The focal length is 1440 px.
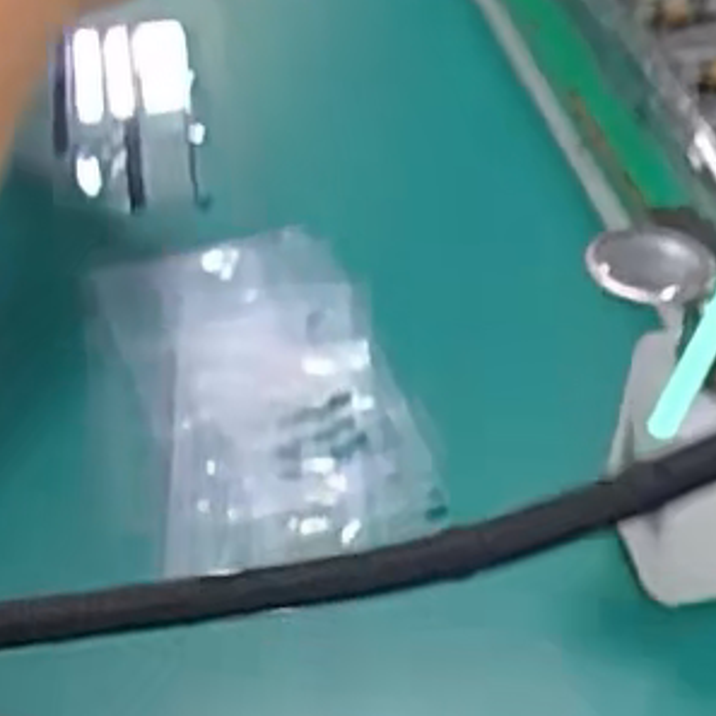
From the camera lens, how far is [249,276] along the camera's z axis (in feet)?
1.87

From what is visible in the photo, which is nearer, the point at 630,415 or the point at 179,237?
the point at 630,415

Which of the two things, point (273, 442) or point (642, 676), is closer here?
point (642, 676)

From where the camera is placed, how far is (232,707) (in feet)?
1.48

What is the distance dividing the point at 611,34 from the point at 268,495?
307mm

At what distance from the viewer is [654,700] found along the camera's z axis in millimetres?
427

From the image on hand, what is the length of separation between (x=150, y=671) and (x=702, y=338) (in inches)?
7.99

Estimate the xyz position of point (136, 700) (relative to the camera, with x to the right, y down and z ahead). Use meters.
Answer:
(-0.071, 0.110, 0.455)

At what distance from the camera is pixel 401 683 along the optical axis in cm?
44.6

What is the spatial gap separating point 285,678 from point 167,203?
24.1 cm

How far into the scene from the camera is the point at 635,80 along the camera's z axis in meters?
0.64

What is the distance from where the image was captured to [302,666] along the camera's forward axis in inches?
17.85

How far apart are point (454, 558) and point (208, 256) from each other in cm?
43.9

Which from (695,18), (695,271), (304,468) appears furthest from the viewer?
(695,18)

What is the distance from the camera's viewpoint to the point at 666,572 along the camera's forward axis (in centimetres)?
44.6

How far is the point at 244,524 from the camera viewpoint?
48.3 cm

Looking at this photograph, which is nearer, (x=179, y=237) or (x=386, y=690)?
(x=386, y=690)

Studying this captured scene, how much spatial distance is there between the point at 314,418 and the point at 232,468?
35 mm

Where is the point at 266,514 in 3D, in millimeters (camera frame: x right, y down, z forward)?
(-31, 53, 483)

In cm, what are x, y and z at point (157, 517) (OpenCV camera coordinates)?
(-6.9, 5.5, 49.0)

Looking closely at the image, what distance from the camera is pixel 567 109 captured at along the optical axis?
2.156ft

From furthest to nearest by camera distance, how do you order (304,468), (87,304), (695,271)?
(87,304), (304,468), (695,271)

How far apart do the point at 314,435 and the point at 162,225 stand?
14.8 centimetres
